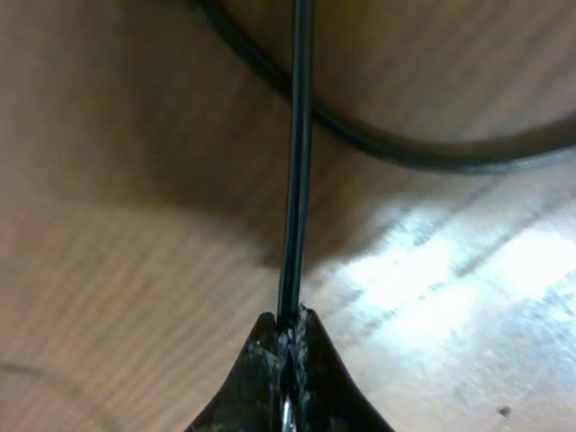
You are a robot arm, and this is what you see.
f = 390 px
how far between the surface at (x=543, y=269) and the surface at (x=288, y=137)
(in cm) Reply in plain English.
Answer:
Straight-line distance, the surface at (x=543, y=269) to the surface at (x=288, y=137): 7.2 cm.
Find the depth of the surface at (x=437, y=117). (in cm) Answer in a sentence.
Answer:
The distance between the lens and the surface at (x=437, y=117) is 8.8 cm.
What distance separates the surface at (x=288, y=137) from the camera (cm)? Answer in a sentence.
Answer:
In this image, the depth of the surface at (x=288, y=137) is roughly 9.5 cm.
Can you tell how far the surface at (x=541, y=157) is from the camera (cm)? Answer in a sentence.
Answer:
The depth at the surface at (x=541, y=157) is 8.8 cm.
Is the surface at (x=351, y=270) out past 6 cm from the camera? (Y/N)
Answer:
Y
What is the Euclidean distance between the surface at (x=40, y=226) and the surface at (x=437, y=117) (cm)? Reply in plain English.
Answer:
Straight-line distance, the surface at (x=40, y=226) to the surface at (x=437, y=117): 11.8 cm.
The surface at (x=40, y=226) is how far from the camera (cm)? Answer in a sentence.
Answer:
The photo places the surface at (x=40, y=226) at a depth of 12.0 cm.
